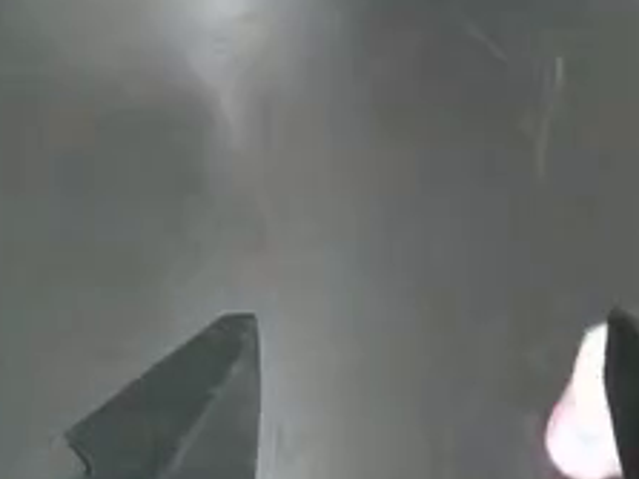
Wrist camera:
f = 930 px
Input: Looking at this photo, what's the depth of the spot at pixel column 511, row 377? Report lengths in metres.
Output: Approx. 0.268m.
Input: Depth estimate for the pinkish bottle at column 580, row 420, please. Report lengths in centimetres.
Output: Approx. 22.7cm.
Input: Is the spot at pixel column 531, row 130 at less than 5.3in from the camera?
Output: No.
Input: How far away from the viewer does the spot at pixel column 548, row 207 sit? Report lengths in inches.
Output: Approx. 11.4in.
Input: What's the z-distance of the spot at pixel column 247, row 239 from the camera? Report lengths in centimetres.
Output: Approx. 29.0cm.
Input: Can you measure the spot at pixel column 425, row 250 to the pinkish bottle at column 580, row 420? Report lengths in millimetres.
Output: Approx. 77mm.
